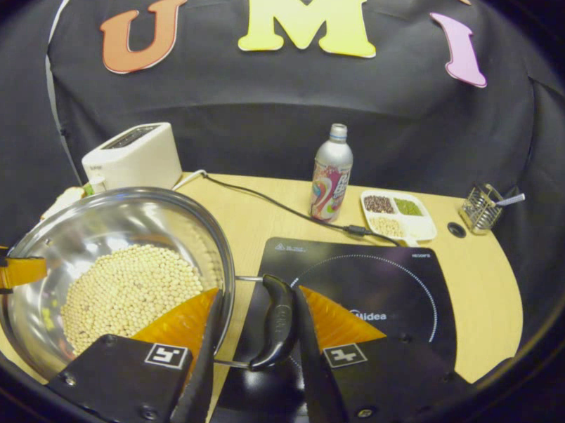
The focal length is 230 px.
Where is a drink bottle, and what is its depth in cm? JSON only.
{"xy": [331, 173], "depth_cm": 36.1}
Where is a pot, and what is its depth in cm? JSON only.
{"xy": [112, 226], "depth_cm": 23.9}
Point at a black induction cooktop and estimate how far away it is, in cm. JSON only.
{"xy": [386, 282], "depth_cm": 24.7}
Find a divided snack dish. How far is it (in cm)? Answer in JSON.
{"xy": [398, 215], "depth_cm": 40.3}
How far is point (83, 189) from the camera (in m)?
0.445
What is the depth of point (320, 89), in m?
0.502
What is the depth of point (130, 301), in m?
0.178
